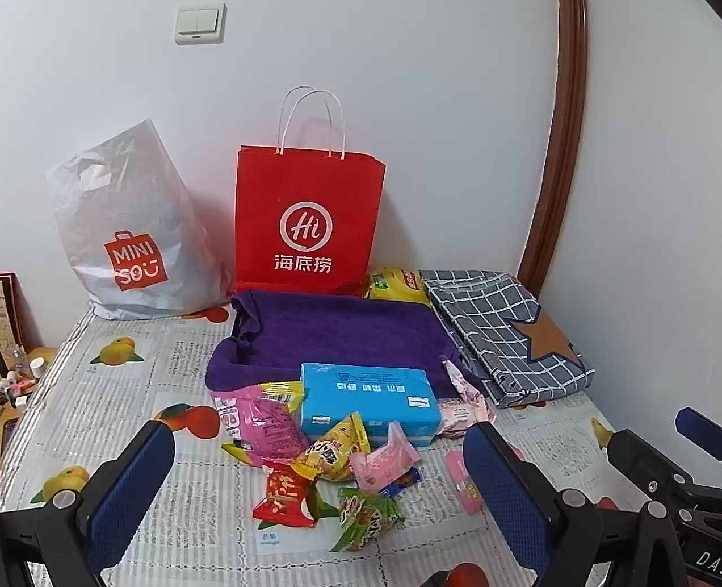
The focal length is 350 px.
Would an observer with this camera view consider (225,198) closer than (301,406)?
No

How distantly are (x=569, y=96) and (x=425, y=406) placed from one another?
0.787 meters

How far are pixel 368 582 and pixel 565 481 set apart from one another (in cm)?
29.2

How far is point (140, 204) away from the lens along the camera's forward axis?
0.401 m

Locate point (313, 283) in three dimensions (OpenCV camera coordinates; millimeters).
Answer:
(-82, -17, 602)

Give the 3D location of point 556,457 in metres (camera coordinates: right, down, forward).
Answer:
(0.280, 0.217, 0.391)

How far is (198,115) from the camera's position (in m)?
0.523

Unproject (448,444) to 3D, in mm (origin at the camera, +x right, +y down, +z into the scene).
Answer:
(113, 184, 398)

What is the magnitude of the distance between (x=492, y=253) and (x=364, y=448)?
64.0 cm

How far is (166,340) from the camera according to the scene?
1.537 ft

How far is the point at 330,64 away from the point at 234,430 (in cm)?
61.2

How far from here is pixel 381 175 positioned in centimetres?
53.2

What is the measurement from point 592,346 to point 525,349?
0.729ft

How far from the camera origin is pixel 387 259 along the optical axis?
756 mm

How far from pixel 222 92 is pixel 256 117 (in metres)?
0.080

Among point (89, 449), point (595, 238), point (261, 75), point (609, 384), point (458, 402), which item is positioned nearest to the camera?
point (89, 449)

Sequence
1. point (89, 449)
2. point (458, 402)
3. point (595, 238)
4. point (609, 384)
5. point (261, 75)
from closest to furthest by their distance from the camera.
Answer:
point (89, 449) < point (458, 402) < point (261, 75) < point (609, 384) < point (595, 238)

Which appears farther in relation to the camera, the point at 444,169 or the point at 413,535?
the point at 444,169

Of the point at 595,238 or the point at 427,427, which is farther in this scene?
the point at 595,238

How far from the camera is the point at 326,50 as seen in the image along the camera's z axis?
0.529m

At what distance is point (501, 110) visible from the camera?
65.7 centimetres

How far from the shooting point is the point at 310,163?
504 mm

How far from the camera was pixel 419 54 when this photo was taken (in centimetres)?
56.8
